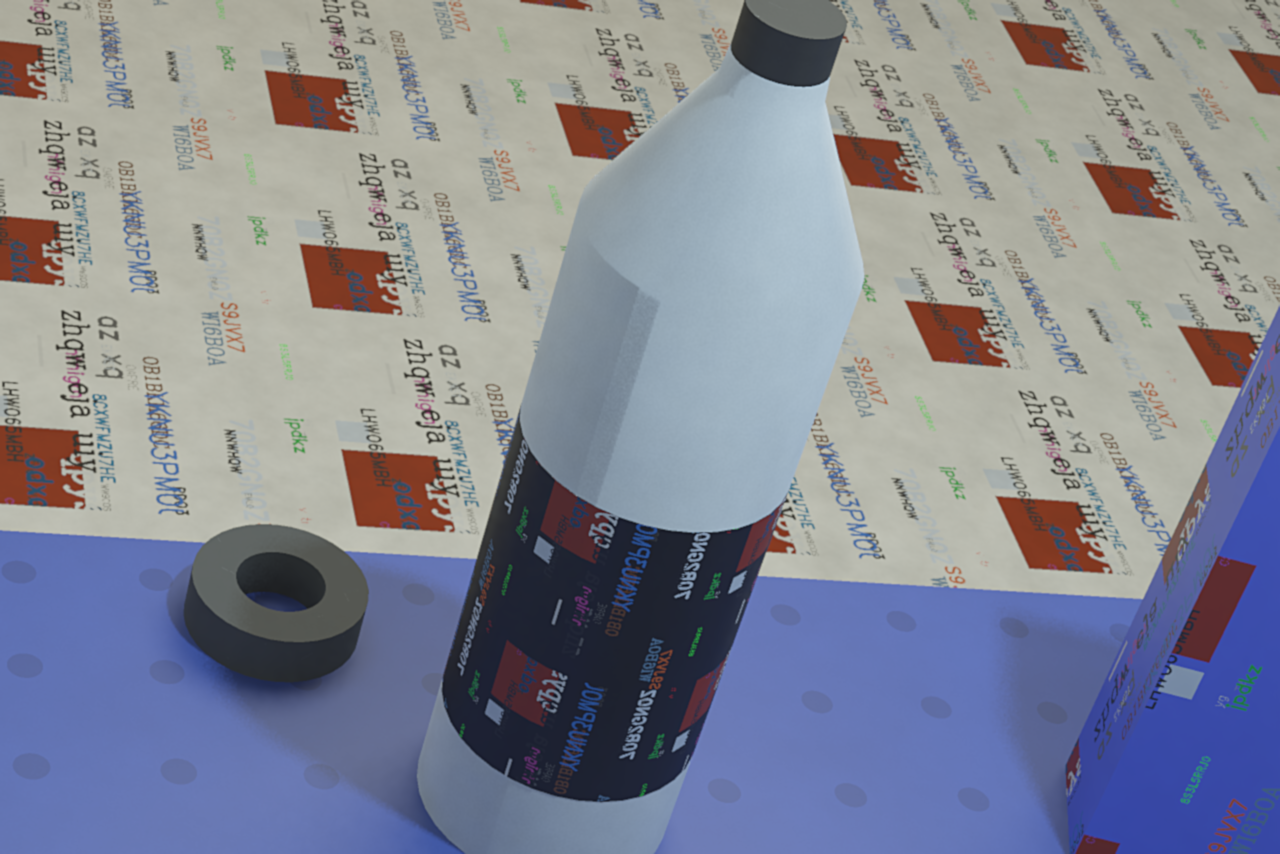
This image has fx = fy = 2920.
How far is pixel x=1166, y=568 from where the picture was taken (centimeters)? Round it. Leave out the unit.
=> 102
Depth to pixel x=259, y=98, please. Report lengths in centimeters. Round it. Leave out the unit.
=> 306
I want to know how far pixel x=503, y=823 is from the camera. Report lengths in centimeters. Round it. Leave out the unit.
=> 95
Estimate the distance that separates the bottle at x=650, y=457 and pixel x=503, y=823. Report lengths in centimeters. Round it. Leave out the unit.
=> 16
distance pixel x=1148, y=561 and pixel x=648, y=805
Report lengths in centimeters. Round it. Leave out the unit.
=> 190
